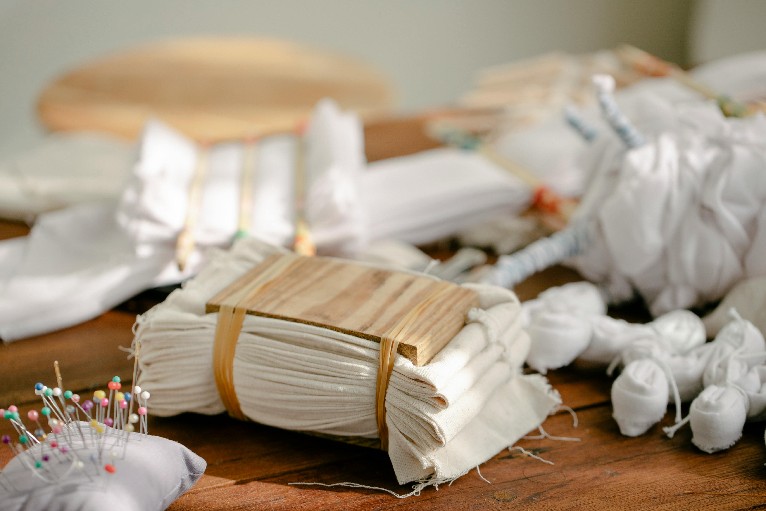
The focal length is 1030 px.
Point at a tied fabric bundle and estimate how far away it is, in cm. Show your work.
Location: (346, 374)
Edges: (135, 341), (551, 408)
Apparent size = sqrt((551 - 135)^2 + (408 - 341)^2) = 421 px
Physical size: about 15.9 cm
Distance = focal length * physical size / apparent size = 1030 * 15.9 / 421 = 38.9 cm
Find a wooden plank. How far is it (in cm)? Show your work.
Location: (355, 301)
Edges: (220, 292), (463, 317)
Apparent size = sqrt((463 - 220)^2 + (317 - 292)^2) = 244 px
Physical size: about 9.4 cm
Distance = focal length * physical size / apparent size = 1030 * 9.4 / 244 = 39.7 cm
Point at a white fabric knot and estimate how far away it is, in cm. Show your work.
Location: (639, 397)
Edges: (630, 436), (649, 359)
Apparent size = sqrt((649 - 630)^2 + (436 - 359)^2) = 79 px
Physical size: about 3.1 cm
Distance = focal length * physical size / apparent size = 1030 * 3.1 / 79 = 40.4 cm
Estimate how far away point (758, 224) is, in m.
0.452
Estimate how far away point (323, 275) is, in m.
0.415
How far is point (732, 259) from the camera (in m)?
0.455
